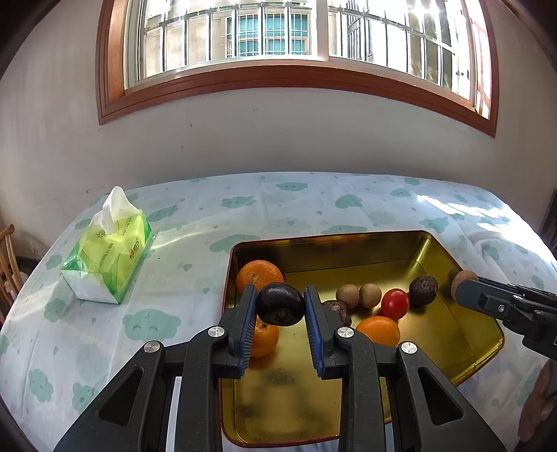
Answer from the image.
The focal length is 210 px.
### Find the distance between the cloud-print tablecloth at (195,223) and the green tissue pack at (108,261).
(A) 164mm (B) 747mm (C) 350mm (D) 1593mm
A

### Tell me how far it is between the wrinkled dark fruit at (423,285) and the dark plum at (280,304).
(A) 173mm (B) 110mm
A

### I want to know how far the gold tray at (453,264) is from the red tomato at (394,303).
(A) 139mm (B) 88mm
B

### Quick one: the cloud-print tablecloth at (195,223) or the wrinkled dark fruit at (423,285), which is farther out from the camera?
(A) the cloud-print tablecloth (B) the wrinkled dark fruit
A

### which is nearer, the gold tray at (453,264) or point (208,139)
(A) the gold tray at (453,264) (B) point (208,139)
A

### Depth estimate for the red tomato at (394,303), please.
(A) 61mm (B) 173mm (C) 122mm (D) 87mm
B

